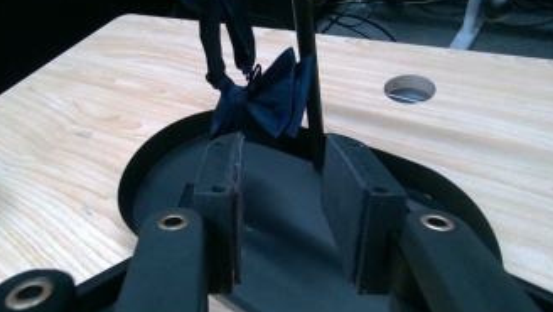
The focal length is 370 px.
How far is the spot at (356, 253) from me, looking through this camera? Use centimeters. 8.0 centimetres
distance from camera to the spot at (334, 181)? Use centimeters. 9.5 centimetres
The spot at (418, 267) nearer to the lens than the spot at (159, 142)? (Y/N) Y
Which object lies further away from the lens, the spot at (19, 203) or the spot at (388, 243)? the spot at (19, 203)
